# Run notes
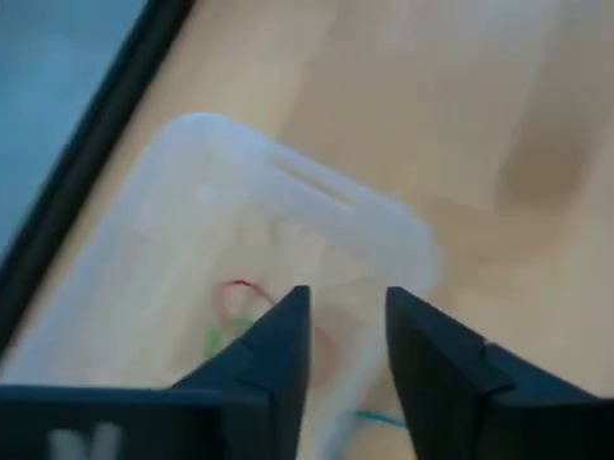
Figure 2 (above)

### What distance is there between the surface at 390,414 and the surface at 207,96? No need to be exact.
Around 23 cm

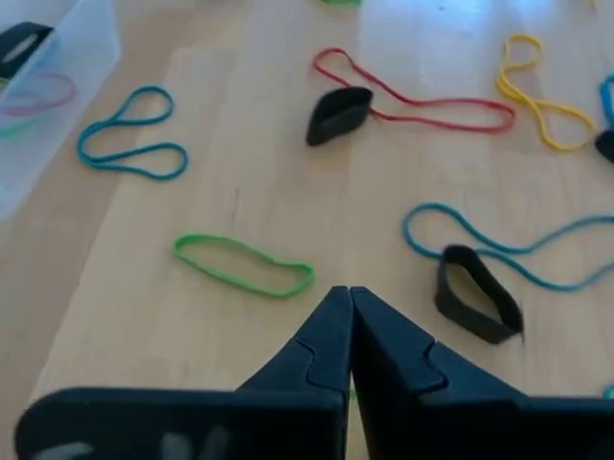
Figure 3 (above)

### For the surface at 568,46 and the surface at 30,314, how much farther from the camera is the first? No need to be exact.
Around 14 cm

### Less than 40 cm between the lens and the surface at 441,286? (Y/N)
Y

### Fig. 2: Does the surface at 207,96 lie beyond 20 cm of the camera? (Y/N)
Y

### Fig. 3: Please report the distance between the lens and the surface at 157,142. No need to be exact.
Around 27 cm

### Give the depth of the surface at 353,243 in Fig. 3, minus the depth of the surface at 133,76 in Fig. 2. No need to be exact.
-5 cm

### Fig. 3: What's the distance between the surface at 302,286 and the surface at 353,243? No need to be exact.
Around 4 cm

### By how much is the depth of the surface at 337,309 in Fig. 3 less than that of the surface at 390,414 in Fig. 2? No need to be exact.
14 cm

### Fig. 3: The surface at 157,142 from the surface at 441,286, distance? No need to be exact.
Around 19 cm

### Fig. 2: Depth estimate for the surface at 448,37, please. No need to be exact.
Around 28 cm

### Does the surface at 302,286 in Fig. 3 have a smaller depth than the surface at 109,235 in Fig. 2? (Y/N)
Y

